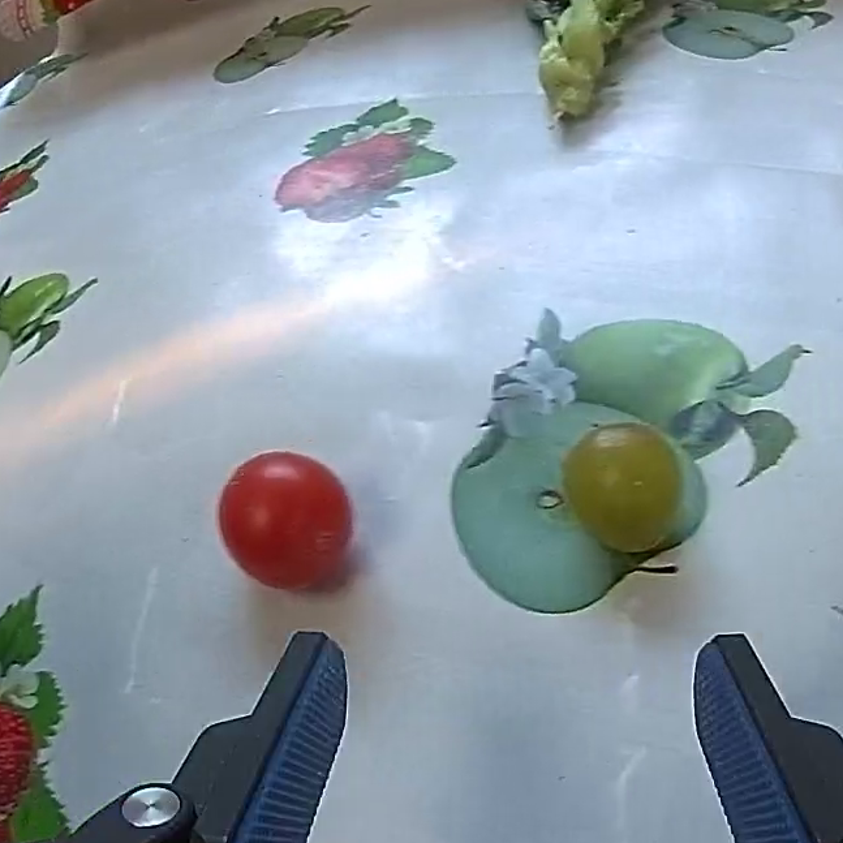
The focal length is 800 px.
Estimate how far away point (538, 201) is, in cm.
26.3
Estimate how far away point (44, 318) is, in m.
0.289
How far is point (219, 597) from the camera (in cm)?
18.9
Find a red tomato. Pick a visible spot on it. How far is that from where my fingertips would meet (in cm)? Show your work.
Where the fingertips would meet: pixel (520, 664), depth ≈ 12.9 cm
Red tomato: pixel (287, 519), depth ≈ 16.9 cm
Ahead = object depth − fingertip depth = 16.9 − 12.9 = 4.0 cm
Right of the fingertips ≈ -5.0 cm
Down from the fingertips ≈ -2.0 cm
Total distance = √(ahead² + right² + down²) = √(4.0² + (-5.0)² + (-2.0)²) = 6.7 cm
